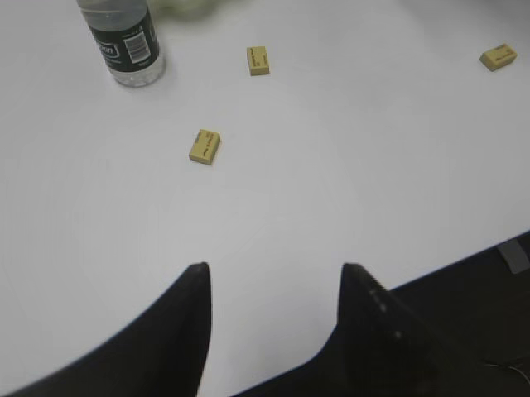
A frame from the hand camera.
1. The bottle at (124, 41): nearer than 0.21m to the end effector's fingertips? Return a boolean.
false
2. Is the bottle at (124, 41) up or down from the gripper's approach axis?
up
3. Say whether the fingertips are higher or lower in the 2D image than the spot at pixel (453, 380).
higher
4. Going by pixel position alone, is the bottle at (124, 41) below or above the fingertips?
above
